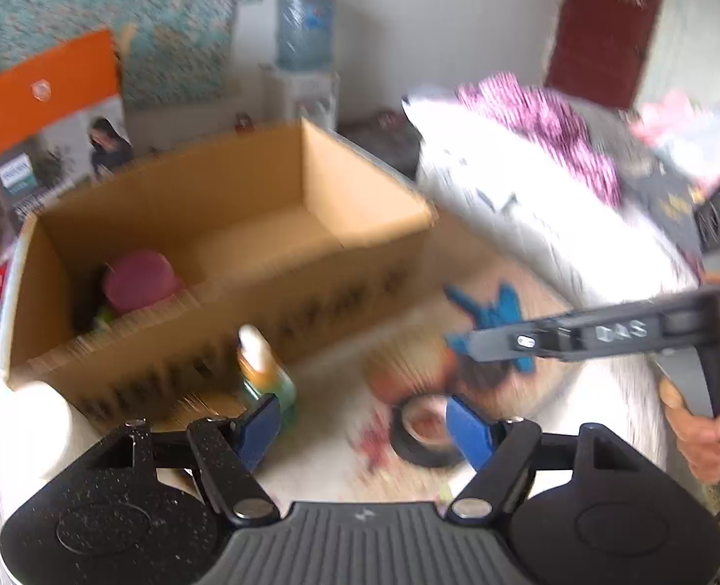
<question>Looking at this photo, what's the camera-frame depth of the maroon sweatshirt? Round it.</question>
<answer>There isn't a maroon sweatshirt in this view.</answer>
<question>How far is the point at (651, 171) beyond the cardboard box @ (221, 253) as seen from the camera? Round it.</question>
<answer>Around 33 centimetres.</answer>
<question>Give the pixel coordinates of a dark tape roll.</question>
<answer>(421, 437)</answer>
